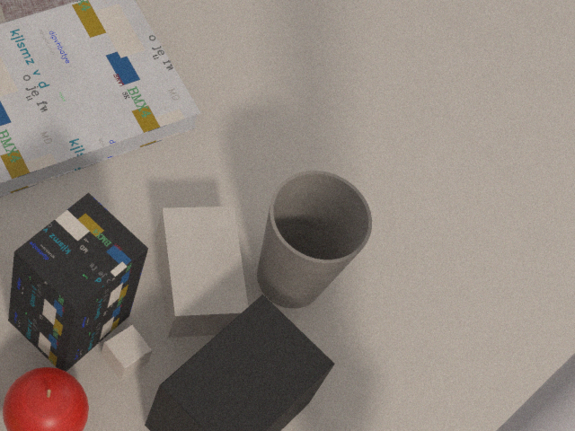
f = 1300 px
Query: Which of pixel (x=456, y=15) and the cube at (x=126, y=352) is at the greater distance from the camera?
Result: Pixel (x=456, y=15).
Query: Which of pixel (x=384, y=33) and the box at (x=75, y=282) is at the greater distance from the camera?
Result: Pixel (x=384, y=33).
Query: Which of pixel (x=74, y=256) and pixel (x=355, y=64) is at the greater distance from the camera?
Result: Pixel (x=355, y=64).
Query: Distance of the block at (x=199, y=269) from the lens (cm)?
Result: 107.9 centimetres.
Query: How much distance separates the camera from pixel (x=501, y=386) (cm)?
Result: 113.8 centimetres.
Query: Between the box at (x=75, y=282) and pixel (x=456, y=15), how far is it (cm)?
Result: 56.1 centimetres.
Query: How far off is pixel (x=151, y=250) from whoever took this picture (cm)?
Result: 112.7 centimetres.
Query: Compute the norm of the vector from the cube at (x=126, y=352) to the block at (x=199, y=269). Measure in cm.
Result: 9.2 centimetres.
